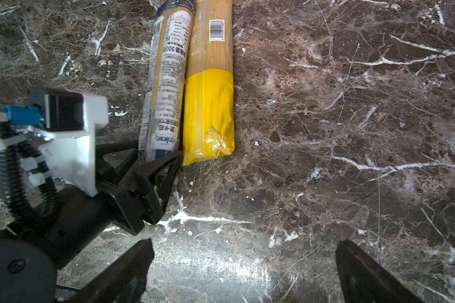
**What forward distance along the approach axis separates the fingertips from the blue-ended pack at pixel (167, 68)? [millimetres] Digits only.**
224

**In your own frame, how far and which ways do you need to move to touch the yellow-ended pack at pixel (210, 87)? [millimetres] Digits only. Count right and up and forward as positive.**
-45, 33, 217

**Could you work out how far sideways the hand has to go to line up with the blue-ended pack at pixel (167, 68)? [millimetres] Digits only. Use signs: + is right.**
-106

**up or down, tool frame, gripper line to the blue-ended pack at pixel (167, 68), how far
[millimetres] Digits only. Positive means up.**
58

